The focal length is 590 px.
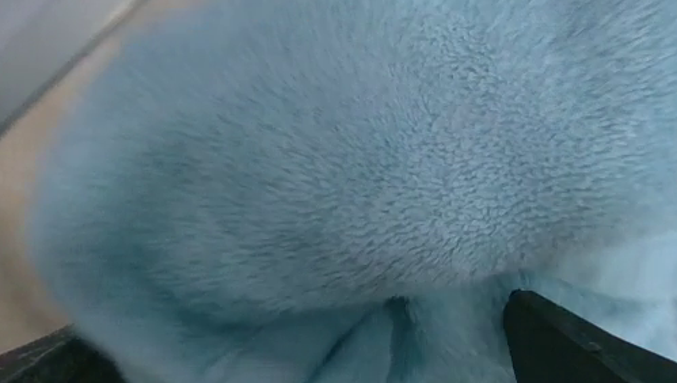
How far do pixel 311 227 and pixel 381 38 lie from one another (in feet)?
0.157

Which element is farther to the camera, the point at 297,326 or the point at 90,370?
the point at 297,326

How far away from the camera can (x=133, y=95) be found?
14.2 centimetres

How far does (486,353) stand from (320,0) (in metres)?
0.096

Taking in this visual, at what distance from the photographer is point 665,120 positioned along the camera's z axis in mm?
138

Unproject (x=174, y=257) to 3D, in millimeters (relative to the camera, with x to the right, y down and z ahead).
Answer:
(-37, 15, 133)

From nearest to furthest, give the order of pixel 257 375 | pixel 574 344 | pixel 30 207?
pixel 574 344 < pixel 257 375 < pixel 30 207

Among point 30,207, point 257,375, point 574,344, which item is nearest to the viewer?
point 574,344

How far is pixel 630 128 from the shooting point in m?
0.138

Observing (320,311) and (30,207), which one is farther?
(30,207)

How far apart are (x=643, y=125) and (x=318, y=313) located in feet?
0.293

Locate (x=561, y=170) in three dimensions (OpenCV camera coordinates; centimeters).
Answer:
(5.3, -0.5, 13.8)

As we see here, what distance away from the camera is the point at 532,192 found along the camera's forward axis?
13.8cm

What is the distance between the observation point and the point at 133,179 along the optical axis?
0.443 ft

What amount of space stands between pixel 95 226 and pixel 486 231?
9.0 centimetres

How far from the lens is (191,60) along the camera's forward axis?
5.65 inches

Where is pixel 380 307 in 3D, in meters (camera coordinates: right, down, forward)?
(0.011, 0.029, 0.145)

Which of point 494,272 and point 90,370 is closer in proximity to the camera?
point 90,370

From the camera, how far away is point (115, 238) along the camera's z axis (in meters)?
0.133

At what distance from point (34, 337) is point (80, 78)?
93mm

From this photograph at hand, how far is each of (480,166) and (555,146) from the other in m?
0.018

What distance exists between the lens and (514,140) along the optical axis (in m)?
0.138

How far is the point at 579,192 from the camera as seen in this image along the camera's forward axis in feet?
0.453
